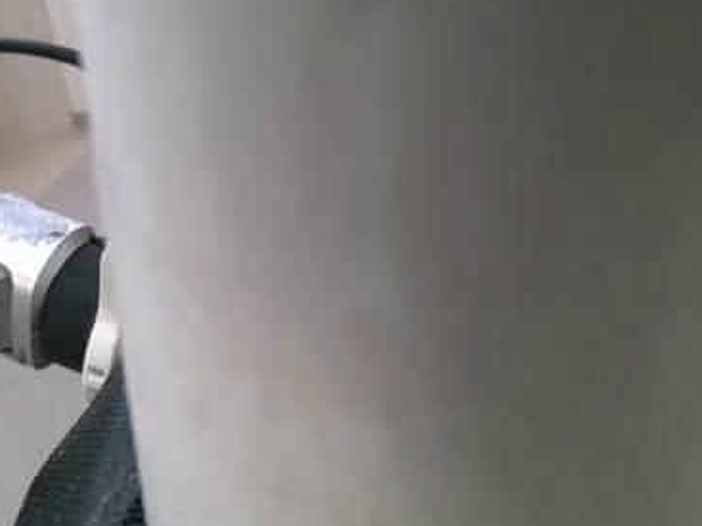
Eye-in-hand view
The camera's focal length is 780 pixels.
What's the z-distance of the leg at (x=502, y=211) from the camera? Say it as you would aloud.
Five centimetres
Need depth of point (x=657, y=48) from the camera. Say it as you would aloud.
Four centimetres
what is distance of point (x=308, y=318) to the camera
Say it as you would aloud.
Five centimetres
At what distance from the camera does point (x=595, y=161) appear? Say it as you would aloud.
Five centimetres
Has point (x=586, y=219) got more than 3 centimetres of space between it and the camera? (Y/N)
Y
